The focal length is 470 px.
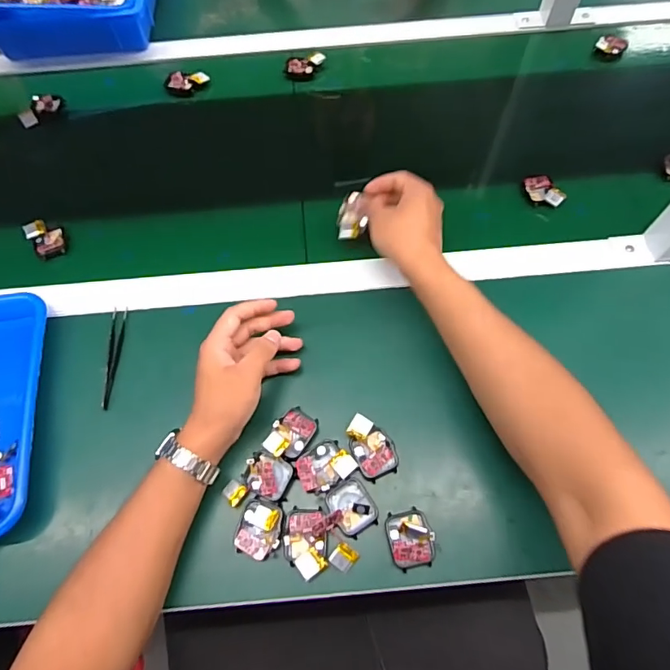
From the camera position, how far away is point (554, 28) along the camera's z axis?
0.707 meters

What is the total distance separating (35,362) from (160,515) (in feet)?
0.709

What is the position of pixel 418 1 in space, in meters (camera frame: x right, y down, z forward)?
(0.158, -0.631, 0.884)

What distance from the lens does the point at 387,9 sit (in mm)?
908

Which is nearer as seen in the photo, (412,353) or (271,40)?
(412,353)

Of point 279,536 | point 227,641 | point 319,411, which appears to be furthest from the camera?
point 227,641

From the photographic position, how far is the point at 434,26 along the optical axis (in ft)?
2.412

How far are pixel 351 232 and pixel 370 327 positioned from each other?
0.350 feet

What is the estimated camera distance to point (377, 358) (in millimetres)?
505

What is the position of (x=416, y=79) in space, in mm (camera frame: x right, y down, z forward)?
(155, -485, 887)

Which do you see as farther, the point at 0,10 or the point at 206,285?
the point at 0,10

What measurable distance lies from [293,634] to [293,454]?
31.9 cm

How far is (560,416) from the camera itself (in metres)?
0.348

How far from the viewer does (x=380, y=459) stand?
0.439 meters

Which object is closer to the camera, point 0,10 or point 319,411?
point 319,411

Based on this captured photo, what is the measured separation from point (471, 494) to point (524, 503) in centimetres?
4.5

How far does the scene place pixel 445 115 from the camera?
1.149 meters

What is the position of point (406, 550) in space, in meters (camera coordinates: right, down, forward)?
(0.061, 0.183, 0.398)

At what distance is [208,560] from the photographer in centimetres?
41.3

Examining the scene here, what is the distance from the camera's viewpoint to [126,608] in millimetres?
359

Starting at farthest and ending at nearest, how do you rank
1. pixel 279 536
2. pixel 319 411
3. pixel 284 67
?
pixel 284 67
pixel 319 411
pixel 279 536

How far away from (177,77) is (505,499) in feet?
2.258

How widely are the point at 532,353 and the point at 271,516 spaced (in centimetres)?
26.6
